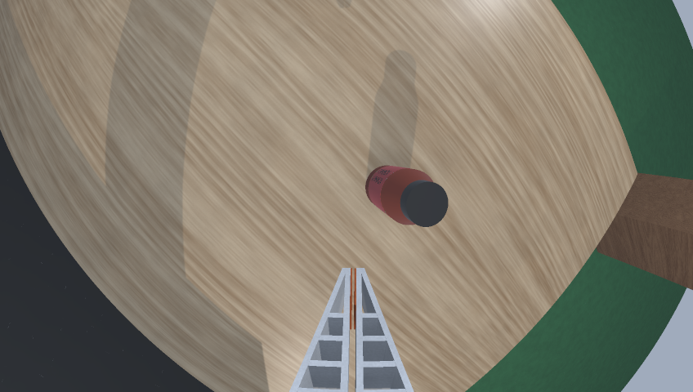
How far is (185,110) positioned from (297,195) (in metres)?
0.144

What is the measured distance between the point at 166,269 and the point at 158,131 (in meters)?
0.148

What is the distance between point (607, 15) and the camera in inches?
50.00

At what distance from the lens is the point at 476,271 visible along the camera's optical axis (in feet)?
1.051

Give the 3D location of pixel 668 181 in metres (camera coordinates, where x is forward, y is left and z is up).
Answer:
(0.875, -1.672, 0.074)

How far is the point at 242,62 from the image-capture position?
0.258 m

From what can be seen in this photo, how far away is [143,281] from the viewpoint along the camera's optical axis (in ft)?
0.897

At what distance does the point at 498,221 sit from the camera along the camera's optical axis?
31.5 centimetres

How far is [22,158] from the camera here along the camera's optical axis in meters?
0.226

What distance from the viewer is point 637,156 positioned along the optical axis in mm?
1449

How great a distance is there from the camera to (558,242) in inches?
13.16

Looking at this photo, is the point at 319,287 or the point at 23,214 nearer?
the point at 319,287

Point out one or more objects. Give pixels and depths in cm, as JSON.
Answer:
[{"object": "bottle", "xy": [407, 195], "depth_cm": 18.7}]

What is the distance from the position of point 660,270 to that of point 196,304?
202.4 cm

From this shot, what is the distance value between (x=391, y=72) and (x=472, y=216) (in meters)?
0.178

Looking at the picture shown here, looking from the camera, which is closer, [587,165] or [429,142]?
[429,142]

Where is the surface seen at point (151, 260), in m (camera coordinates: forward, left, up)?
(0.272, 0.214, -0.071)
